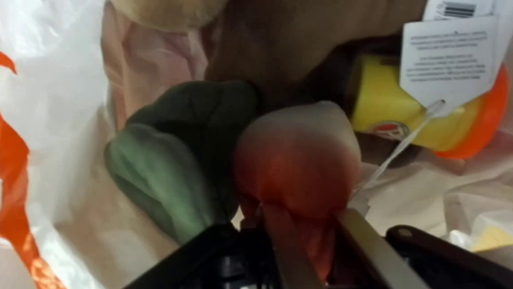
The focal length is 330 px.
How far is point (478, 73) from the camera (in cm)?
15.2
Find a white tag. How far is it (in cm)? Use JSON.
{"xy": [447, 65], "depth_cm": 15.3}
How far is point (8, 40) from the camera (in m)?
0.155
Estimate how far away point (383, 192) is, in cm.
21.8
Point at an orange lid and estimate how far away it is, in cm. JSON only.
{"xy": [495, 98], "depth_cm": 15.3}
